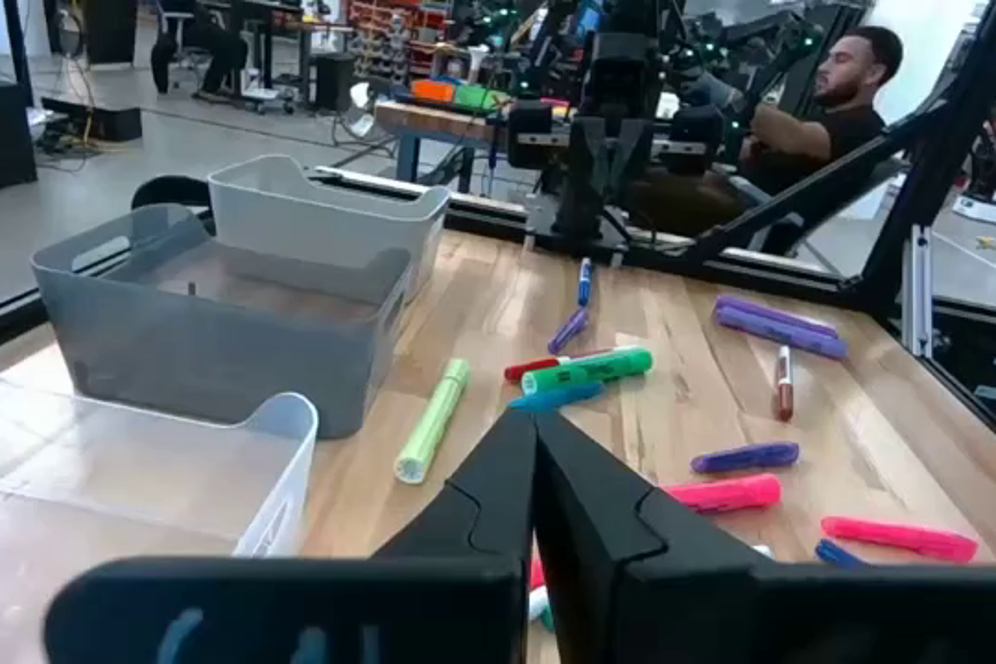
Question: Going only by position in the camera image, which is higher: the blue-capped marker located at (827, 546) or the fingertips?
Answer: The fingertips

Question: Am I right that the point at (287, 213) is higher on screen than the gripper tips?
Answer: Yes

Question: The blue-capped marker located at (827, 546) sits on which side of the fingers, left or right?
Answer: Right

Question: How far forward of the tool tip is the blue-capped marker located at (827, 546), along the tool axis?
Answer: 17.4 centimeters

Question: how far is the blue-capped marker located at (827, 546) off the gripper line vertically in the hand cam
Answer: 16.6 centimeters down

